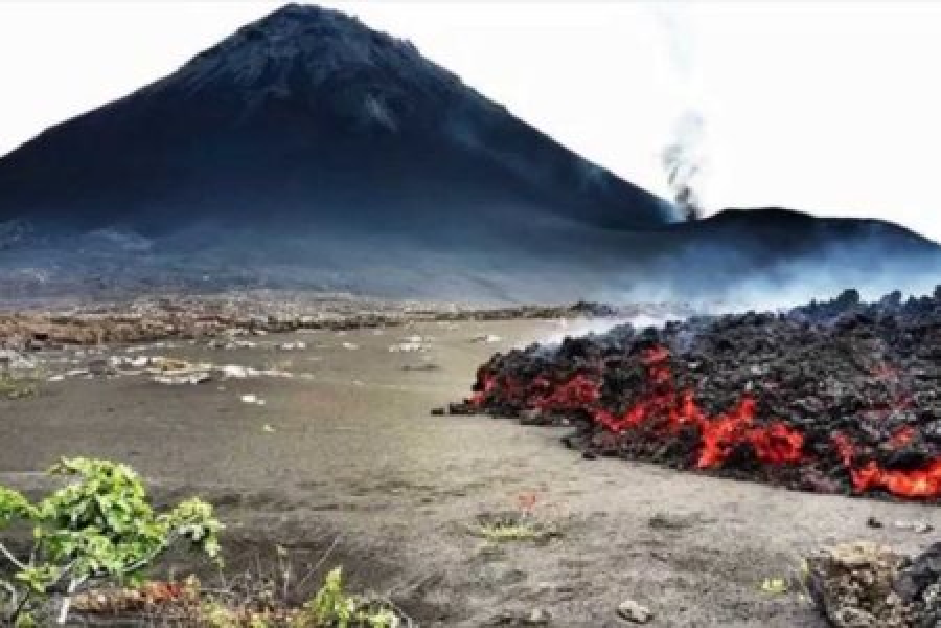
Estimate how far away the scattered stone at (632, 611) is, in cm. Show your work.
Edge pixels: (617, 604), (651, 619)
Real span ≈ 23.3 cm
Span in pixels = √((651 - 617)² + (619 - 604)²) = 37 px
Focal length ≈ 1150 px
Distance from the camera = focal length × real span / span in pixels = 1150 × 23.3 / 37 = 724.2 cm
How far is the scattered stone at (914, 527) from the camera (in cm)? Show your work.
Edge pixels: (894, 522), (933, 529)
Real span ≈ 32.0 cm
Span in pixels = √((933 - 894)² + (529 - 522)²) = 40 px
Distance from the camera = focal length × real span / span in pixels = 1150 × 32.0 / 40 = 920.0 cm
